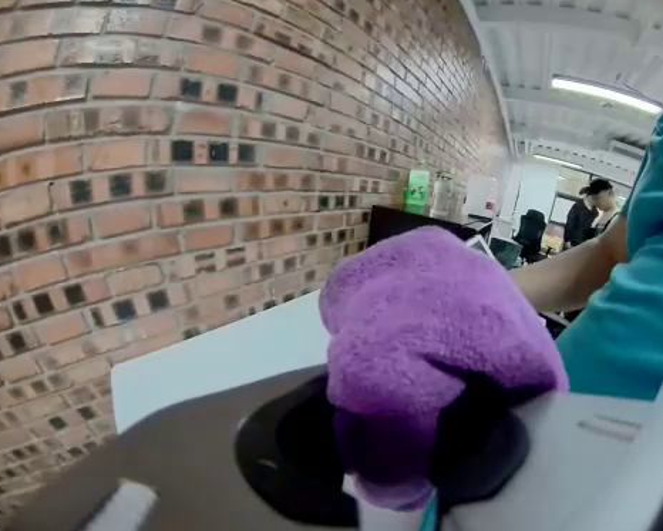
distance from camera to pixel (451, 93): 925 mm
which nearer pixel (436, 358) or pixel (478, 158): Pixel (436, 358)
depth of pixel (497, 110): 1764 mm
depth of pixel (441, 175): 652 mm
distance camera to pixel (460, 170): 1376 mm
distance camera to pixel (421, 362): 62 mm
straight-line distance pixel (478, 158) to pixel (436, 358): 2377 mm
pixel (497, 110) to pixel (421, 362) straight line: 3224 mm
